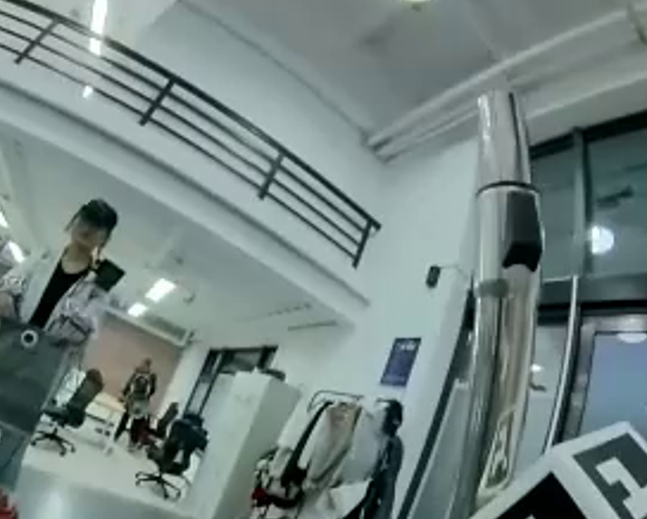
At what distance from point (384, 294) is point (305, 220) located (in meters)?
1.136

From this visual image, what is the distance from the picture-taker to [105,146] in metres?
2.750

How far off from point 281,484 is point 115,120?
3.371 m

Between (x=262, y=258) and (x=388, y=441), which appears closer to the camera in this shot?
(x=388, y=441)

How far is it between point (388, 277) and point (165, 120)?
2709 mm

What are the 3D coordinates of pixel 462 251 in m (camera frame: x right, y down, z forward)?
(1.287, -0.115, 3.469)

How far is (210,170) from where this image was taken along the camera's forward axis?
3.185 meters

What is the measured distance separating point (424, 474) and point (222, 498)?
203.6cm

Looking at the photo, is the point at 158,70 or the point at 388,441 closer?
the point at 388,441

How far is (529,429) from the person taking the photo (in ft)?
7.515

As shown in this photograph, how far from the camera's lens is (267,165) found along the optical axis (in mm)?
3950

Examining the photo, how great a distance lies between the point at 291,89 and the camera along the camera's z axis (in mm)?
4505

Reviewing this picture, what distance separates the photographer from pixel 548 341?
262.6cm

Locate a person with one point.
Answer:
(51, 291)

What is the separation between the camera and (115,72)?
319.4 cm

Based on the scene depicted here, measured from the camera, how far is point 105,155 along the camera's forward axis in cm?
273.4

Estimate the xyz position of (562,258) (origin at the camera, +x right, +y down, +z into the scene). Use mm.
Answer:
(2003, -116, 2979)

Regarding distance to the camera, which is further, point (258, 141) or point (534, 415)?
point (258, 141)
